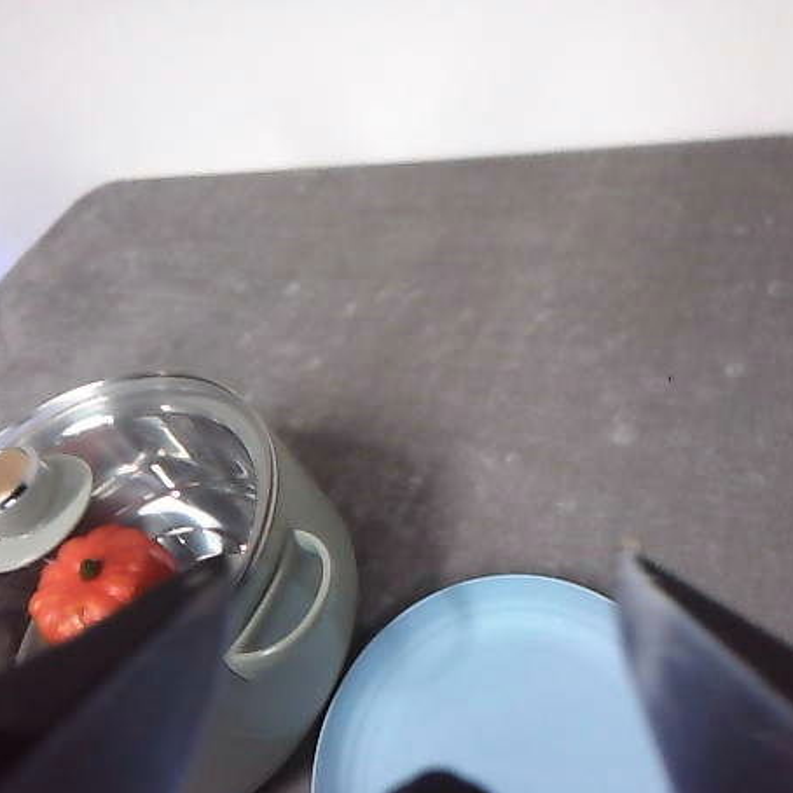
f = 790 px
Input: What is the projected distance from the fingertips to the plate at [500, 699] along the approach direction (centimeters)? Use a full sentence.
Output: For the fingertips to be even with the plate at [500, 699], the arm must advance 23.1 cm.
Input: What is the projected distance from the fingertips to the pumpkin at [96, 582] along the approach direction (centimeters)? Use a full sentence.
Output: For the fingertips to be even with the pumpkin at [96, 582], the arm must advance 25.6 cm.
Input: Tell me the up/down offset of the plate at [500, 699] relative to the end effector's line of sight in the wrist image. Answer in centimeters. Use a full sentence.
Output: The TCP, moving up or down in the tool frame to center on the plate at [500, 699], needs to go 22.8 cm down.
Input: Before grasping the pumpkin at [96, 582], what lateral and vertical alignment move is needed (centimeters)? Use a full sentence.
Output: Lining the jaws up with the pumpkin at [96, 582] requires a translation of 18.0 cm left and 16.9 cm down.
Input: Should the hand be moved left or right to match up with the plate at [500, 699]? Use a full sentence.
Output: To bring the tool in line with the plate at [500, 699], nudge it right.
